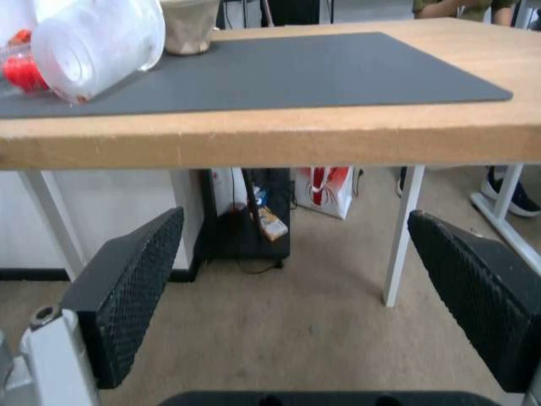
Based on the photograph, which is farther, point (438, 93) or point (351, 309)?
point (351, 309)

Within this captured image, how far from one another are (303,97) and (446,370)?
35.40 inches

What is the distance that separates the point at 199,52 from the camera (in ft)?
1.438

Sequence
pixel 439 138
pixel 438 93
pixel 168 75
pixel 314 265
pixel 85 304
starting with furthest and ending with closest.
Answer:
1. pixel 314 265
2. pixel 168 75
3. pixel 438 93
4. pixel 439 138
5. pixel 85 304

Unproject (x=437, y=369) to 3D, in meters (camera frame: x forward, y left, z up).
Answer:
(0.829, -0.505, -0.380)

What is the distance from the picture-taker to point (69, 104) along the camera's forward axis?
0.261m

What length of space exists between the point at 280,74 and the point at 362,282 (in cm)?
93.6

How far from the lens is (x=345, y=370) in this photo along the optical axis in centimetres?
85.1

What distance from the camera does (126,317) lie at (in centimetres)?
7.4

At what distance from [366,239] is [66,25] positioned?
124.3 cm

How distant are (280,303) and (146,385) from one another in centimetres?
48.8

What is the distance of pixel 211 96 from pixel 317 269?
0.981 metres

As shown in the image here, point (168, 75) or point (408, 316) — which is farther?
point (408, 316)

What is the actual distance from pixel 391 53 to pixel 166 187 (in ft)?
2.699

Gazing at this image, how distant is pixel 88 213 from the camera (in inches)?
40.66

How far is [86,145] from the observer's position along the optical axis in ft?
0.668

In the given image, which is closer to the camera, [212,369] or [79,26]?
[79,26]

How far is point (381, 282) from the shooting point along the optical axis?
1.098 metres

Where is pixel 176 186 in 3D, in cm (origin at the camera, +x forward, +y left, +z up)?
(100.5, 35.0, 4.7)

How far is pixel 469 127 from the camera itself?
0.172 metres

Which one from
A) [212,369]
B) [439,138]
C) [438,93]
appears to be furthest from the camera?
[212,369]

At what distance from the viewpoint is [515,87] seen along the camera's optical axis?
218 mm

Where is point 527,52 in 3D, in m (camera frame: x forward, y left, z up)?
(0.312, -0.294, 0.131)
